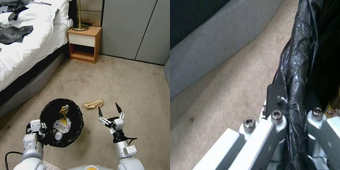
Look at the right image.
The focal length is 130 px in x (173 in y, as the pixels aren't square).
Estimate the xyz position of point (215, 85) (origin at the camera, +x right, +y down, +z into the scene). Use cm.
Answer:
(-16.6, 0.1, 58.7)

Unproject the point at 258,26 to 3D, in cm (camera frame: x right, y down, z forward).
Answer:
(2.0, -21.6, 65.6)

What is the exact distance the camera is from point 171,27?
1.361ft

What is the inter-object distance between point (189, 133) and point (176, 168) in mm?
87

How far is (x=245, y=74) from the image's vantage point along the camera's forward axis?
0.578m

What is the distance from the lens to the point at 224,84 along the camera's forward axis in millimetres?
578

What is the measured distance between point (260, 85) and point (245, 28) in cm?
21.9

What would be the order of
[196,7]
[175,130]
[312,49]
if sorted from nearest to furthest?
[312,49]
[196,7]
[175,130]

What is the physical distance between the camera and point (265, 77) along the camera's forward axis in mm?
549

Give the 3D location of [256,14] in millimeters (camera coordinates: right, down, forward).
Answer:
(6, -240, 611)

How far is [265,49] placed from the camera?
626mm

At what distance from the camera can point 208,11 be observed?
1.565ft

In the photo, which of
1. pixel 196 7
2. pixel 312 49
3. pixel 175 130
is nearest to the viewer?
pixel 312 49

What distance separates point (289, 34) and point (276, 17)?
0.450 ft

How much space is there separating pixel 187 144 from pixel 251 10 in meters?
0.466

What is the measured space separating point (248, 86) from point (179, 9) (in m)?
0.290

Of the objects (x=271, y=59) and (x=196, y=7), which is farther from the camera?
(x=271, y=59)

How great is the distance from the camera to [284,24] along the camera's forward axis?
27.05 inches

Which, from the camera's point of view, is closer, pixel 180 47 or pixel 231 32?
pixel 180 47

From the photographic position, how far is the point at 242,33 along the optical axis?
611 mm

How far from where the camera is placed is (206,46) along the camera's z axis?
1.786 ft

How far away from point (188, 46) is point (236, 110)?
0.245m

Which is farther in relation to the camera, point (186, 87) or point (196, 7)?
point (186, 87)
